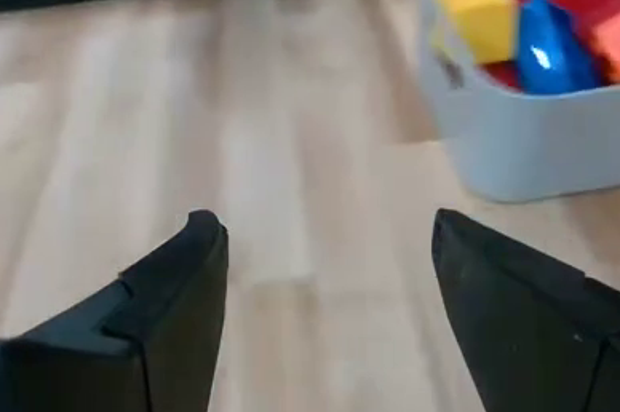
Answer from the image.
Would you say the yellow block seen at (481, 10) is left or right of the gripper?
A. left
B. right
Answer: B
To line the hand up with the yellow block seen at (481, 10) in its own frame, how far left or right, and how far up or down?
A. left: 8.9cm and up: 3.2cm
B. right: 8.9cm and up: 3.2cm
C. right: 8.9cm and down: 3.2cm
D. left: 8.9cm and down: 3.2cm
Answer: B
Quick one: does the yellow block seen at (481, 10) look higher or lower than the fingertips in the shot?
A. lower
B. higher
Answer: B
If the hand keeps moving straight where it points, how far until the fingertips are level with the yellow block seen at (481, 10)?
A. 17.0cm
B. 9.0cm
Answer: A
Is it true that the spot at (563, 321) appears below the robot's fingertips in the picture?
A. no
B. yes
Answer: B
